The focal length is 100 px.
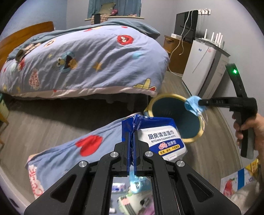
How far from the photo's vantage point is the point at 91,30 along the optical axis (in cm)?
41.4

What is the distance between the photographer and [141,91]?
0.353 meters

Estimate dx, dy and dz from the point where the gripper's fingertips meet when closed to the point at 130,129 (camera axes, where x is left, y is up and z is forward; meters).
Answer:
(0.002, 0.008, 0.002)

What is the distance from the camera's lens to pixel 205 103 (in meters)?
0.226

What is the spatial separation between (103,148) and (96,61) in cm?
36.2

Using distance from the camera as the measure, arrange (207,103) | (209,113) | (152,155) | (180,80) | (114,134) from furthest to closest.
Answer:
(180,80) > (209,113) > (114,134) > (207,103) > (152,155)

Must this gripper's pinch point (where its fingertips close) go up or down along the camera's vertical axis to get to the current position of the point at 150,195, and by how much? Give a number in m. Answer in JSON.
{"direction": "down", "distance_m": 0.187}

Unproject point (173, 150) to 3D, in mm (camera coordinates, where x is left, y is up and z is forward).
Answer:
(-65, -64, 141)

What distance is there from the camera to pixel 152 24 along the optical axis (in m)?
1.927

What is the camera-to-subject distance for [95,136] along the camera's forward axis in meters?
0.309

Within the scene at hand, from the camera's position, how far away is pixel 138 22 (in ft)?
1.577

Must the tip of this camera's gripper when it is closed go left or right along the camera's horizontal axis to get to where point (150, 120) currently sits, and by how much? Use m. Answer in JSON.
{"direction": "right", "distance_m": 0.031}

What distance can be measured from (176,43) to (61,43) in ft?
4.118

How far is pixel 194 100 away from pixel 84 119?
64.2cm

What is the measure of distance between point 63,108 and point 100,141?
1.945 feet

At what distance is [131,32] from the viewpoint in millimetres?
406

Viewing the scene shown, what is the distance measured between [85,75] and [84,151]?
0.340 meters

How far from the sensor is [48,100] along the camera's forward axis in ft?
2.375

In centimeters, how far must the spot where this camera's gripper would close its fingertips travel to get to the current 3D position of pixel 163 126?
6.6

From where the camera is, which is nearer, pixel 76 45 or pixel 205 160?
pixel 76 45

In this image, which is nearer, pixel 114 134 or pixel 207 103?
pixel 207 103

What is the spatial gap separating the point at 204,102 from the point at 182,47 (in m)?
1.203

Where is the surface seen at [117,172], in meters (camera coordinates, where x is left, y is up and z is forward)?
(0.011, -0.047, 0.065)

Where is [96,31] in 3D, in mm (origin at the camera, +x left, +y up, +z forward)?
(188, 407, 396)

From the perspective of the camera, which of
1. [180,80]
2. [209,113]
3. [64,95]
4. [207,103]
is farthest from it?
[180,80]

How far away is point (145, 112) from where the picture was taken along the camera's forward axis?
0.382 meters
